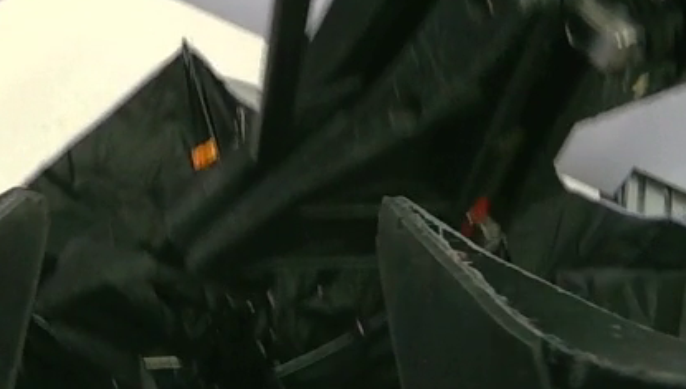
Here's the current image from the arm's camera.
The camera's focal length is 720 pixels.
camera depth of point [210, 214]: 8 in
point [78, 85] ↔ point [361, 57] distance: 24 in
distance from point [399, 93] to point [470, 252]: 3 in
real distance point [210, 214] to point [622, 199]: 29 in
